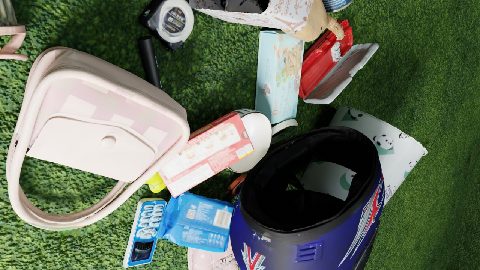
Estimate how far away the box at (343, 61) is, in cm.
73.2
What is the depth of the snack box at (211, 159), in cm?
54.6
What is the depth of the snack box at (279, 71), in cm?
66.3
